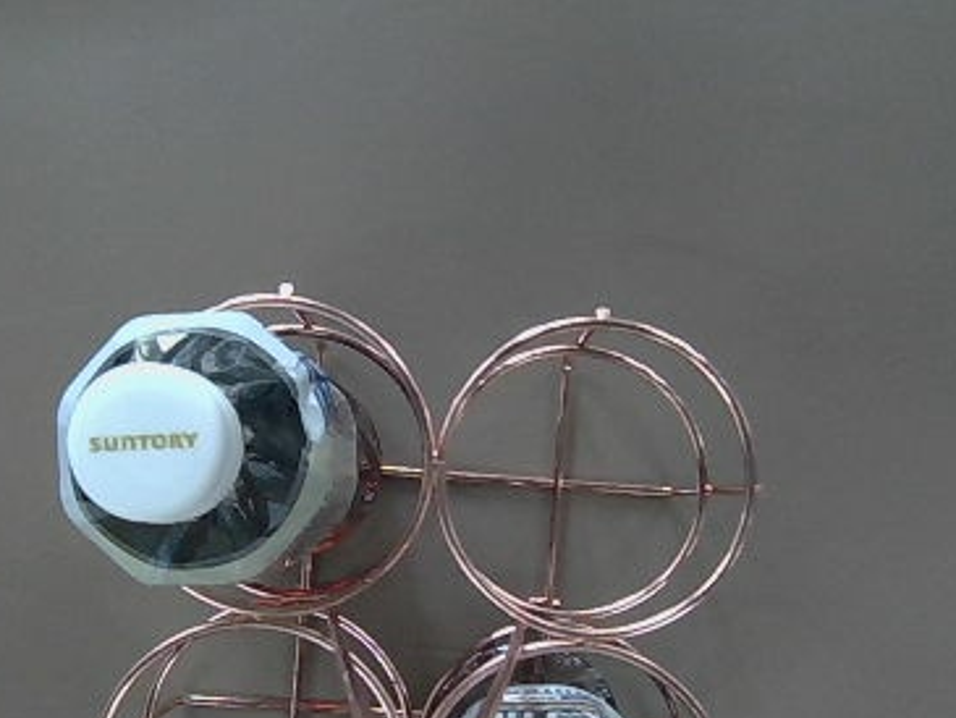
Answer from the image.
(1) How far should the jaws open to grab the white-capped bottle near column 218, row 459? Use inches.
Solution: 2.7 inches
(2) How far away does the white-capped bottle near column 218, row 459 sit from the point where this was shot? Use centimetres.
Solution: 27.7 centimetres
